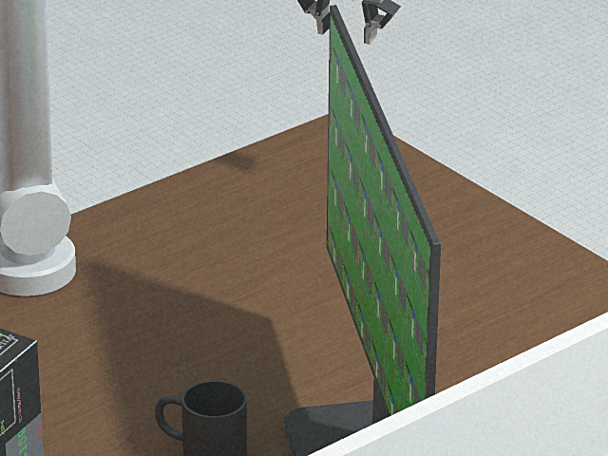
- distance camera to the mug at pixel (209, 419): 2.91 m.
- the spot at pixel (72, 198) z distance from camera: 5.14 m.
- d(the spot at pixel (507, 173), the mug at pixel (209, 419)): 2.40 m.
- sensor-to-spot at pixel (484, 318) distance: 3.23 m.
